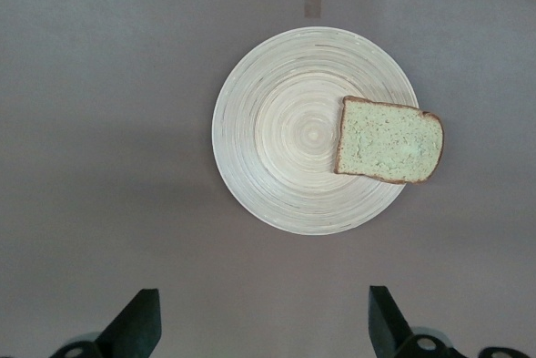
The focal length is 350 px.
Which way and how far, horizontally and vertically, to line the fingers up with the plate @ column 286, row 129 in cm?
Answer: right by 0.6, then up by 7.6
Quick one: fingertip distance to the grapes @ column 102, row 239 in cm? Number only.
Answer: Not in frame.
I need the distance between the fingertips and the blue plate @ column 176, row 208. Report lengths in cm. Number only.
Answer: Blue plate not visible.
